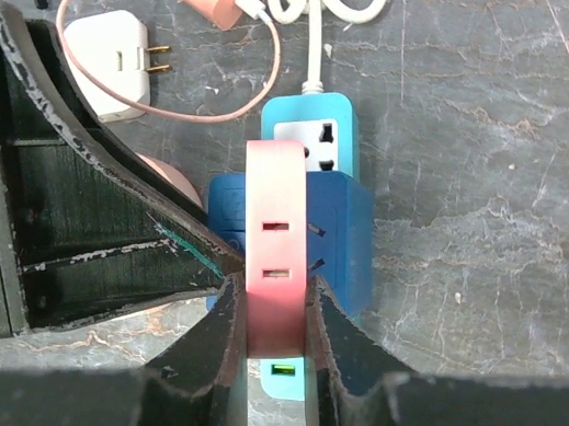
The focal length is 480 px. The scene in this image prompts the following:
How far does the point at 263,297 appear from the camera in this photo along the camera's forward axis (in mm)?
126

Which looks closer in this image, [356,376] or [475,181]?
[356,376]

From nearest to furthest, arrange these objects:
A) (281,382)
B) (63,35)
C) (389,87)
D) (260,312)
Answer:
1. (260,312)
2. (281,382)
3. (389,87)
4. (63,35)

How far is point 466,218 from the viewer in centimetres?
25.4

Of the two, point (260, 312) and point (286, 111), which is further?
point (286, 111)

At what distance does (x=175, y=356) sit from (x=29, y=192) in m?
0.09

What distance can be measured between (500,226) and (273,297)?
0.17 meters

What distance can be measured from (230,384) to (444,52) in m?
0.25

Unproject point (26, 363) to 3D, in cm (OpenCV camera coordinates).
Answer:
(-17.5, 10.2, 31.7)

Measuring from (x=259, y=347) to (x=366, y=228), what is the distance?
0.11m

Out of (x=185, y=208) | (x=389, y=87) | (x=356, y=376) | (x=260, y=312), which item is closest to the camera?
(x=356, y=376)

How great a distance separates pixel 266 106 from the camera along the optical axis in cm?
25.5

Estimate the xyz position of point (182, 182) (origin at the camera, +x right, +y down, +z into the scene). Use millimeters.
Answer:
(-61, -18, 284)

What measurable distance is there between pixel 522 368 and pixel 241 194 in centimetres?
17.3

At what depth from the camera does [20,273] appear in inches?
5.64

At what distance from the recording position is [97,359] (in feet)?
1.00

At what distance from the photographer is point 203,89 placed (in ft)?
0.98

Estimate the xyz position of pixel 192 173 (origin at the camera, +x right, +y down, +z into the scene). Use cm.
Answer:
(-5.7, -2.4, 29.7)

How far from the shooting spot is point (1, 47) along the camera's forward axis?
133 millimetres

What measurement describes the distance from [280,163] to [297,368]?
0.463ft

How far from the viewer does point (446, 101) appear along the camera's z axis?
261 millimetres

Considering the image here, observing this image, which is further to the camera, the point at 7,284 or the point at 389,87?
the point at 389,87

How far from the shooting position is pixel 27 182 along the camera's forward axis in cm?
14.7
